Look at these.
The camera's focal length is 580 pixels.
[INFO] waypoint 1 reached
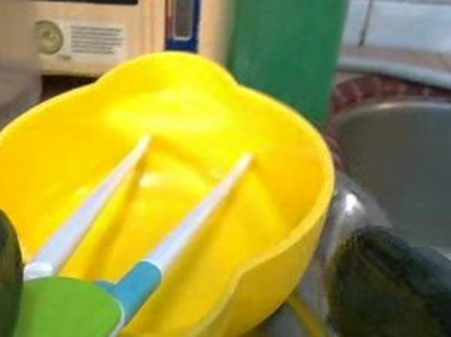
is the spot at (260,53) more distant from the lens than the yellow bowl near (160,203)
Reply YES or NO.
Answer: YES
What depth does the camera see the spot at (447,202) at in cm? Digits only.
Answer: 45.6
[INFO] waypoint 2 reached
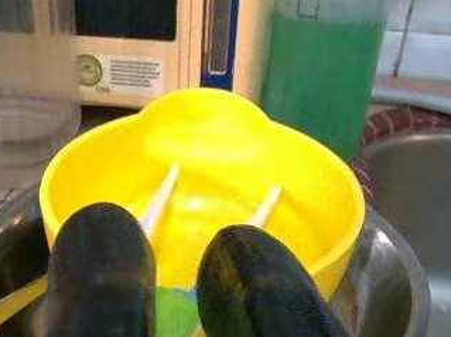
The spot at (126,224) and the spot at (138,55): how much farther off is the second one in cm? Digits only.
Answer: 22.9
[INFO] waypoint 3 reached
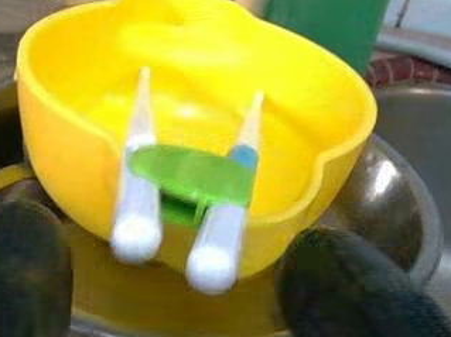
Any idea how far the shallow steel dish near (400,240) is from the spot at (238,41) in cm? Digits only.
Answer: 9.4
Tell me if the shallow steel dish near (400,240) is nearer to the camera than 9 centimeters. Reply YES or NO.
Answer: NO
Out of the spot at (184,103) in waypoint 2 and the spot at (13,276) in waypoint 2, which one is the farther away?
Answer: spot at (184,103) in waypoint 2
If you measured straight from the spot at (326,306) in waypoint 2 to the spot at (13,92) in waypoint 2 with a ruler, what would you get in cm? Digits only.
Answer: 26.1
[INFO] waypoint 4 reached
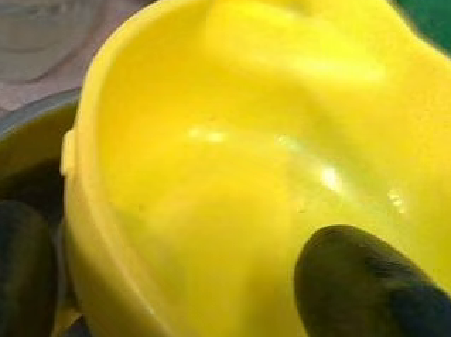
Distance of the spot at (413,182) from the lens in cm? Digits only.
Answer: 15.8
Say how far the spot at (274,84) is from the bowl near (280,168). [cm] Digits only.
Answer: 2.3
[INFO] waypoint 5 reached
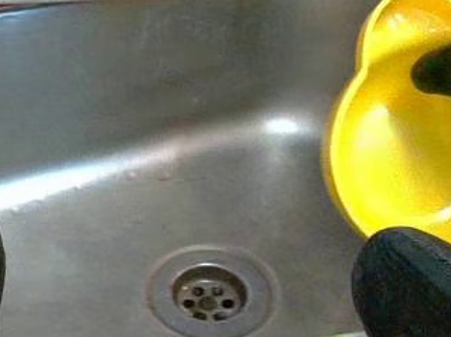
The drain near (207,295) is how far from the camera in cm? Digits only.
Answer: 37.7
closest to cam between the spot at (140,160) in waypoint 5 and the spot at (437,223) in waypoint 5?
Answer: spot at (437,223) in waypoint 5
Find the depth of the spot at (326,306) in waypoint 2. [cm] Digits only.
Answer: 7.8
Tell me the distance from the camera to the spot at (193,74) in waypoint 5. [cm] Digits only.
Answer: 45.0
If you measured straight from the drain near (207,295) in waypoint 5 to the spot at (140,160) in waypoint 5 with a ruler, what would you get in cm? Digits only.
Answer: 13.4
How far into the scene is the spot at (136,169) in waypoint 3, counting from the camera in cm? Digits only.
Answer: 11.9
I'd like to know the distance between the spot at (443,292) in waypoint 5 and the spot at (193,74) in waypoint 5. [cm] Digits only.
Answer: 38.2
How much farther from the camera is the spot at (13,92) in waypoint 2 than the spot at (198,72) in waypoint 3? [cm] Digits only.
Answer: 7.3
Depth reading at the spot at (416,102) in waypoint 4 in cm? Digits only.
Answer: 15.5
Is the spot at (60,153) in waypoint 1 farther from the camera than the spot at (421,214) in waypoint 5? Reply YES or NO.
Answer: NO
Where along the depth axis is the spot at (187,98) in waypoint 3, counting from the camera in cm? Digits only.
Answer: 22.8
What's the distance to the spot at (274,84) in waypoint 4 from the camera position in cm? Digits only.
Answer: 15.7
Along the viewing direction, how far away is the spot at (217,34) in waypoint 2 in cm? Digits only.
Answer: 31.9
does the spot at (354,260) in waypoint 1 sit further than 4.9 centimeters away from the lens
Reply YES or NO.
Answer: YES
